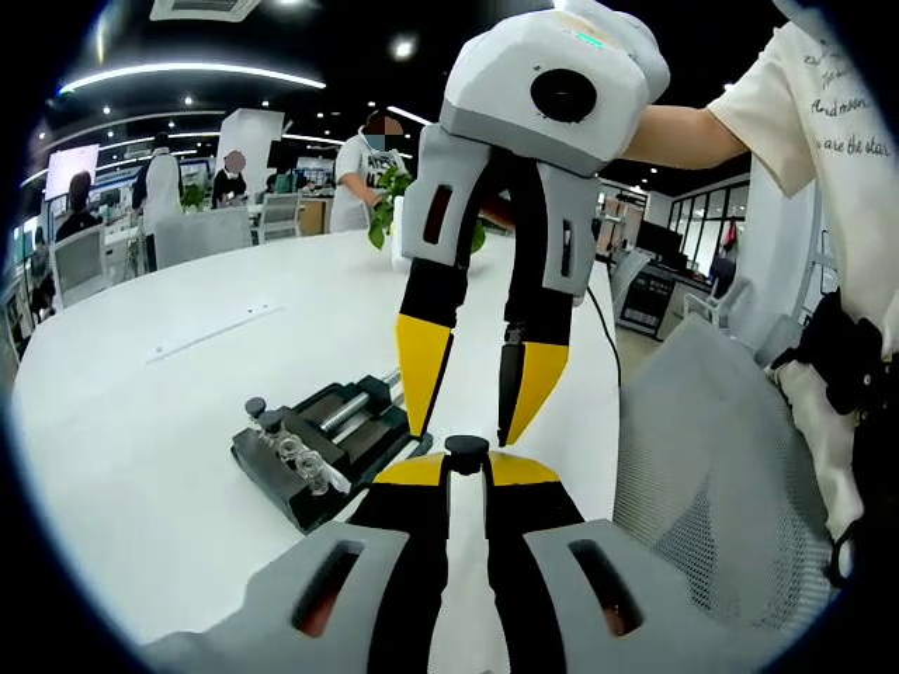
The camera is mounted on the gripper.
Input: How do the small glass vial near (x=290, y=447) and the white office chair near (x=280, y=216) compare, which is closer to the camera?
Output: The small glass vial
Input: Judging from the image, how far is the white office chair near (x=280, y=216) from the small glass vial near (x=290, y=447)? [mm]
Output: 3042 mm
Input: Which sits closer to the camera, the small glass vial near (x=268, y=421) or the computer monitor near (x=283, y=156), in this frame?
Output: The small glass vial
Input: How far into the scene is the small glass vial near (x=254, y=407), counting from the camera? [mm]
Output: 183 mm
